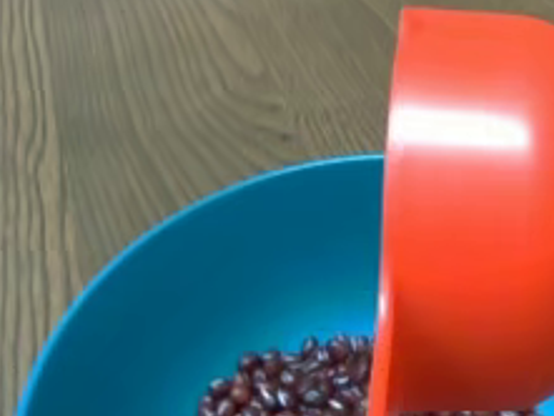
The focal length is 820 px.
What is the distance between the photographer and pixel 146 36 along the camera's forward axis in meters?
0.548

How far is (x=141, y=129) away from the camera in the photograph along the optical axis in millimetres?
468

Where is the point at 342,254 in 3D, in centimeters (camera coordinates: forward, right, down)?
(26.4, 2.2, 1.5)

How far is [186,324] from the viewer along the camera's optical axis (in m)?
0.250

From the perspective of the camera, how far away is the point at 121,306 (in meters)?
0.232

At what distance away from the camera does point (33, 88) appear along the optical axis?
1.684ft

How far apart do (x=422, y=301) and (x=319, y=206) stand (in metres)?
0.151

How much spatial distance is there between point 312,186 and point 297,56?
10.58 inches

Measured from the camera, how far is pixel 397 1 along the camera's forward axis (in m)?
0.548

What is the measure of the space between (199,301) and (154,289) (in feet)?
0.058

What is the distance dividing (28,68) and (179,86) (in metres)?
0.103

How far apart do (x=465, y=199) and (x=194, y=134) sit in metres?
0.362

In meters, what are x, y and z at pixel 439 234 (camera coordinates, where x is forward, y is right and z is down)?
(0.104, 0.021, 0.003)

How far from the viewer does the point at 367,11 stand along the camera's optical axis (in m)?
0.543

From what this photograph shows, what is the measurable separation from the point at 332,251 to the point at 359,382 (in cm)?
4.2

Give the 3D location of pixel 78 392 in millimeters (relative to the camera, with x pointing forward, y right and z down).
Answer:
(217, -49, 47)

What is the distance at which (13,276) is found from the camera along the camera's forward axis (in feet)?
1.276

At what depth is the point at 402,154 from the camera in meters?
0.106
